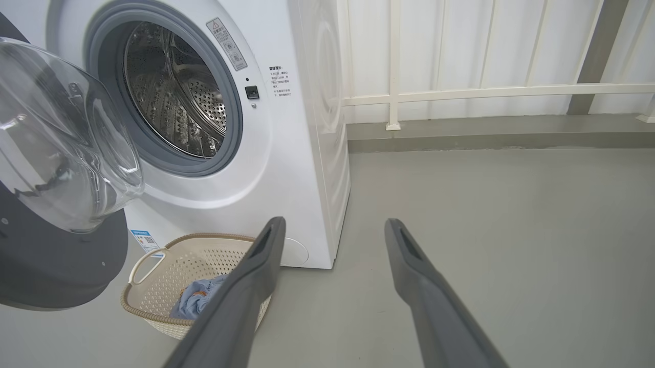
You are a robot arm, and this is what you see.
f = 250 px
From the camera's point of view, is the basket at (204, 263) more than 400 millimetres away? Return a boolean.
True

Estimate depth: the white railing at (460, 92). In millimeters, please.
1062

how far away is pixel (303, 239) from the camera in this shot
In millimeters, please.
567

